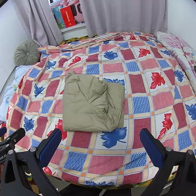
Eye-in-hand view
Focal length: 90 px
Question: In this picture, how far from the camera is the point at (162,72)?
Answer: 21.0in

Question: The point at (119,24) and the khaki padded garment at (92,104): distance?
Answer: 38.5in

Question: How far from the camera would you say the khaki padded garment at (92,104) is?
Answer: 16.0in

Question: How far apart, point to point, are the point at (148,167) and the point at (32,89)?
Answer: 36.4in

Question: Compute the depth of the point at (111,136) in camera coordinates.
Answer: 16.2in

